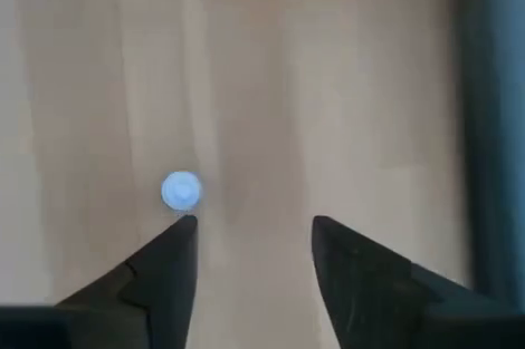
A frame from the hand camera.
Q1. Lateral shift needed to align the end effector with the pale cap @ (181, 191) (inches)? Use signs: + is right.
A1. -1.1

